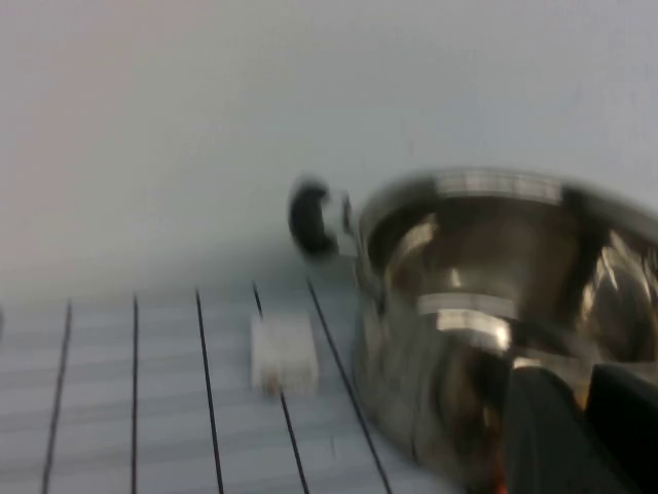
Give the depth of the surface at <309, 66> relative to the camera. A rough figure will do.
Answer:
0.47 m
How far from the surface at <25, 77> is the surface at <43, 423>? A rough figure will do.
Answer:
0.23 m
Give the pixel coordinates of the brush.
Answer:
can't see any brush
